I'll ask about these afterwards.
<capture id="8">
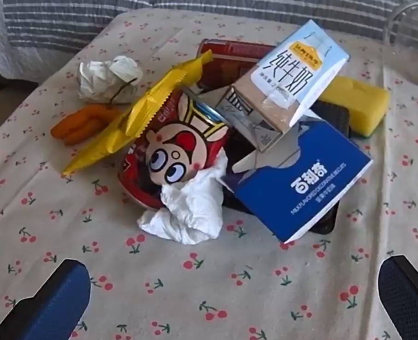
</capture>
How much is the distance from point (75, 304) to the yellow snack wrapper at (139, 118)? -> 14.0cm
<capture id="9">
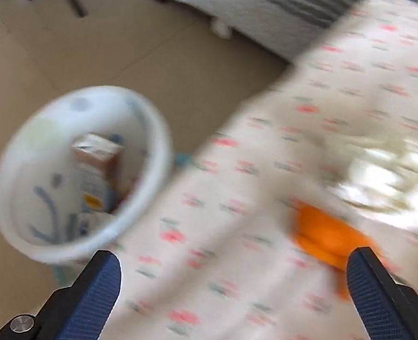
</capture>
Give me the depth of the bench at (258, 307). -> 19.6cm
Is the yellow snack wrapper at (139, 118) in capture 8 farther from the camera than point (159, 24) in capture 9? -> no
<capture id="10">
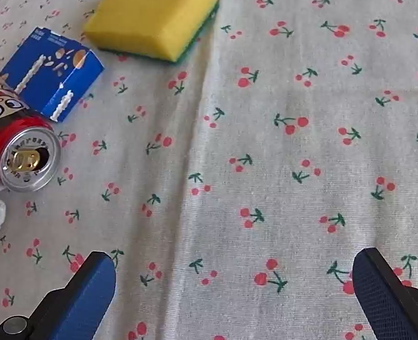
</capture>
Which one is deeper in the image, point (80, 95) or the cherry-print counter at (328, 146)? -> point (80, 95)
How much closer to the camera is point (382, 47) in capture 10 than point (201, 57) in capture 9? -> 58.3cm
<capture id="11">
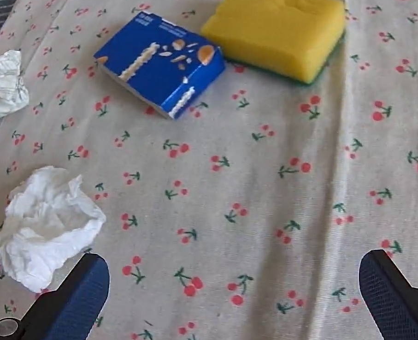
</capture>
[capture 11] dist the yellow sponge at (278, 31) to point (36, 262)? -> 20.4cm
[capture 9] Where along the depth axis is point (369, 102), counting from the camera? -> 26.2cm
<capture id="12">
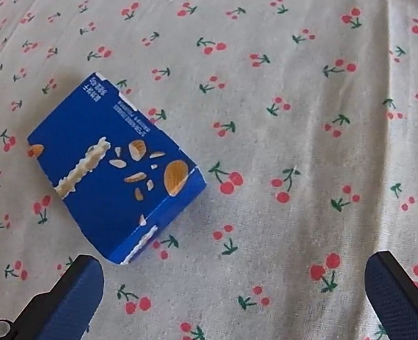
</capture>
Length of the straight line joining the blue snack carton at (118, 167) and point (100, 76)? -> 5.8cm
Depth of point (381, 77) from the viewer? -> 16.0cm
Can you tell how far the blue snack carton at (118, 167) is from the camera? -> 15.1cm
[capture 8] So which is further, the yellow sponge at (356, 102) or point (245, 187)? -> the yellow sponge at (356, 102)
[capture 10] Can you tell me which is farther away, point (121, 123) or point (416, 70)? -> point (121, 123)
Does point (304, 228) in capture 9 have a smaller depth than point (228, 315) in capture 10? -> no
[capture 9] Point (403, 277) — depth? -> 19.0cm
